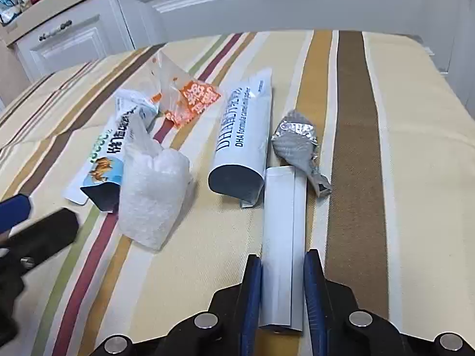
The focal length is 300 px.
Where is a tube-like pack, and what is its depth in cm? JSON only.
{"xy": [241, 141], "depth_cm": 15.6}
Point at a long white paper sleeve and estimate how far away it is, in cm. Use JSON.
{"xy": [282, 233], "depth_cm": 13.5}
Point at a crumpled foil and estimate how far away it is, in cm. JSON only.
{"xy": [297, 146], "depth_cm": 16.2}
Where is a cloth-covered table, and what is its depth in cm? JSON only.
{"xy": [423, 136], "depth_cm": 18.6}
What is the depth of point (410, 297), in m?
0.118
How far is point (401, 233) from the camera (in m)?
0.140
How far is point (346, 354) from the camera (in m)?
0.067
